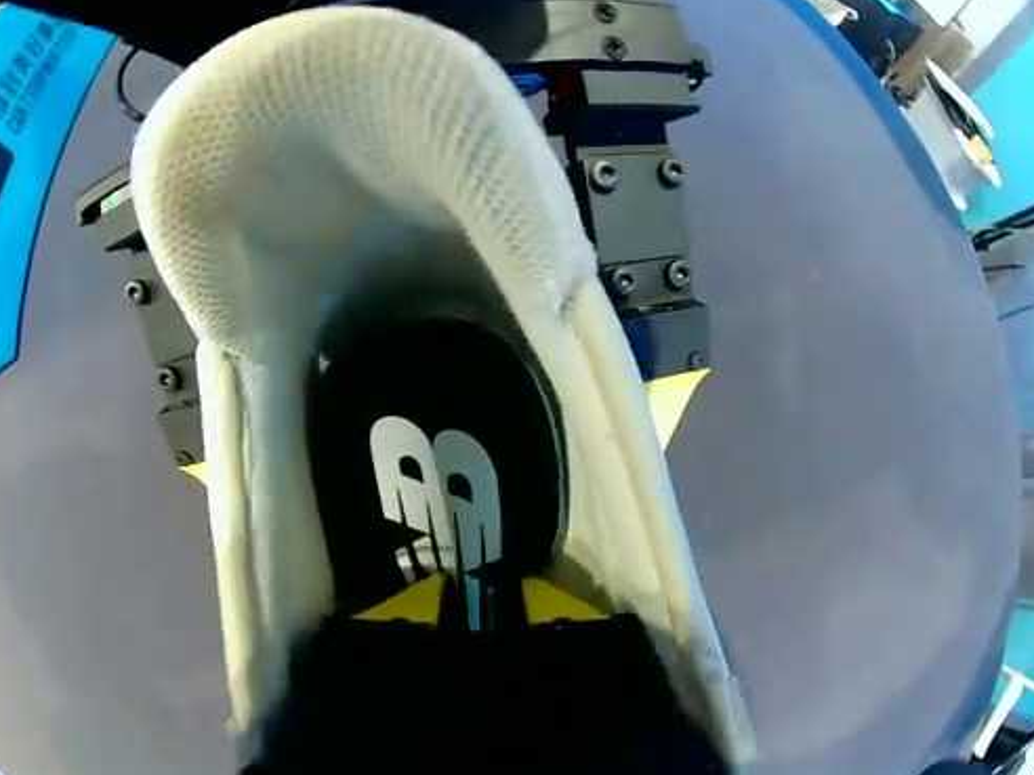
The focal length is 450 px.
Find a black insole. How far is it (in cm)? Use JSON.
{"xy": [433, 431], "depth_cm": 9.8}
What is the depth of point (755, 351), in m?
0.145
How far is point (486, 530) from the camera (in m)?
0.099
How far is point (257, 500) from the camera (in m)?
0.064
